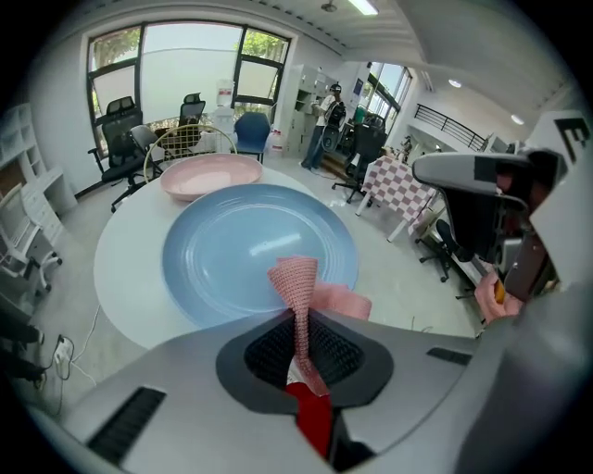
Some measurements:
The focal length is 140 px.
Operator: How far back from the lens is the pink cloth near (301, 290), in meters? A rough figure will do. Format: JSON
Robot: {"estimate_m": 0.1}
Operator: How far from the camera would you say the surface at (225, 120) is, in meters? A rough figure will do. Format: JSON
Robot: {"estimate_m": 1.6}
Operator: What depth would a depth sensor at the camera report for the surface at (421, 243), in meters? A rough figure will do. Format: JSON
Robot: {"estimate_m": 1.6}
